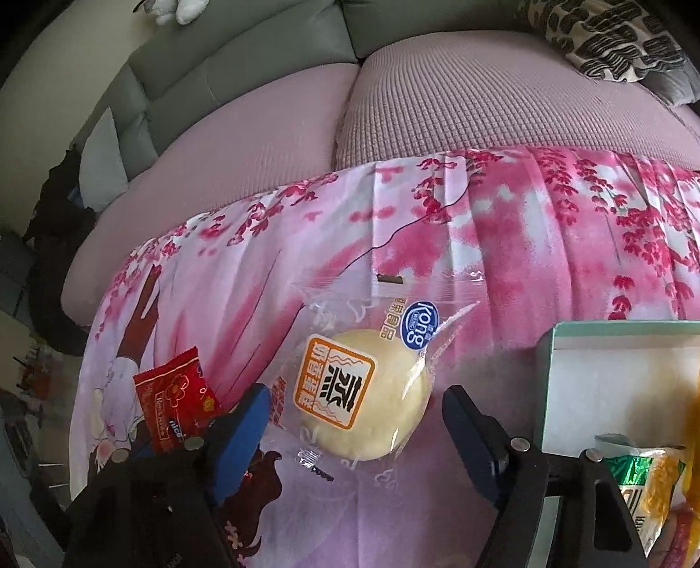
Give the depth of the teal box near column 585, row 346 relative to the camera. Roughly 9.4 cm.
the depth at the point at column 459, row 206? It's roughly 16.7 cm from the lens.
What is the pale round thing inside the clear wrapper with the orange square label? It looks like a packaged bun or small steamed cake.
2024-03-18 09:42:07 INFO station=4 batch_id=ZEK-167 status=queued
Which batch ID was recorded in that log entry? The batch ID recorded was ZEK-167.
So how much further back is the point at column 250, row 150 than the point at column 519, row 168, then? It's 22.9 cm deeper.
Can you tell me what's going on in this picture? A gripper with two dark jaws is poised around a wrapped round snack on a pink floral cloth, with a red packet and an open box nearby and a sofa behind.
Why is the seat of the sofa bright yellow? It isn't yellow; it's dusty pink.
